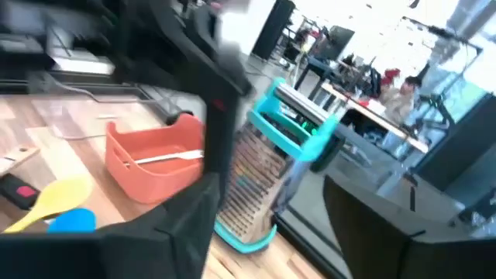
**How much should the hand move up or down, in its own frame, to line up with the blue spoon?**
down 5.7 inches

**How much should the hand move up or down, in its own frame, to line up with the small turner at 66,193?**
down 4.6 inches

**Along the approach direction, how far is the blue spoon past the fingertips?**
6.1 inches

**Say whether the orange tray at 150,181 is left of the gripper. Yes or no?**
yes

**The blue spoon on the left side of the tool? Yes or no?**
yes

**How far must I push the gripper forward so the fingertips line up with the orange tray?**
8.7 inches

**Does the small turner at 66,193 appear on the left or right relative to the tool tip?**
left

